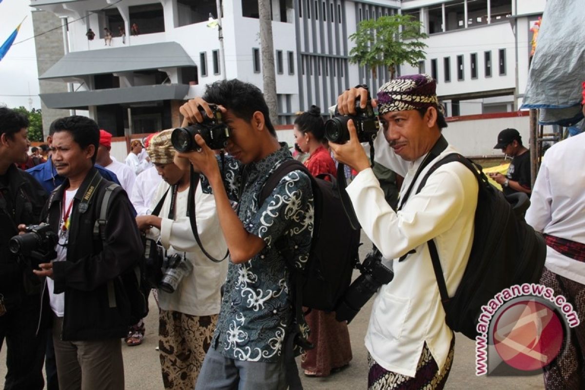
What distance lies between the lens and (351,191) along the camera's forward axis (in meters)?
2.00

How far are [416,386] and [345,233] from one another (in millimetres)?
625

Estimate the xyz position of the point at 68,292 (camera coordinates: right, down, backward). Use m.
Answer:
(-1.18, 0.52, -2.92)

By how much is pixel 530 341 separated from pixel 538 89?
2.01m

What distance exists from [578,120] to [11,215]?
13.2 ft

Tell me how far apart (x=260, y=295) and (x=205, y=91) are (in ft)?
2.78

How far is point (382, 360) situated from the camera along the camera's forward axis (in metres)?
2.09

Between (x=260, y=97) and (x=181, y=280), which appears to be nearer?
(x=260, y=97)

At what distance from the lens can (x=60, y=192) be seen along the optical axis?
10.5 ft

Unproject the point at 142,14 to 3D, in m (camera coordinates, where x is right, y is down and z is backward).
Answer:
(-10.04, -12.05, -36.84)

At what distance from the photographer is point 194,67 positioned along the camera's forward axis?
34750 millimetres

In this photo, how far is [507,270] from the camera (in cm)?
197

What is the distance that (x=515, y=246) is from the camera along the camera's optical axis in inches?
78.1

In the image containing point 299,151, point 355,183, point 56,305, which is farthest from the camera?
point 299,151

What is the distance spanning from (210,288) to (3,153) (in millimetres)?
1567

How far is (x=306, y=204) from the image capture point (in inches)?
84.5

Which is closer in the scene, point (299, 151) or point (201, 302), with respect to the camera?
point (201, 302)

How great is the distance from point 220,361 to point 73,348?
1283 millimetres

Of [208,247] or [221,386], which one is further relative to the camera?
[208,247]

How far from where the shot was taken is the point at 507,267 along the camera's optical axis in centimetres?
197

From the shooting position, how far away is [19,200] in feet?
11.4

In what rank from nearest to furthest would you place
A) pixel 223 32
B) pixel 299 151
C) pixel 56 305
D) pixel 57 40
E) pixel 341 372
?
pixel 56 305 → pixel 341 372 → pixel 299 151 → pixel 223 32 → pixel 57 40

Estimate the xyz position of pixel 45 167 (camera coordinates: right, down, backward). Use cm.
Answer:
(-223, -24, -497)
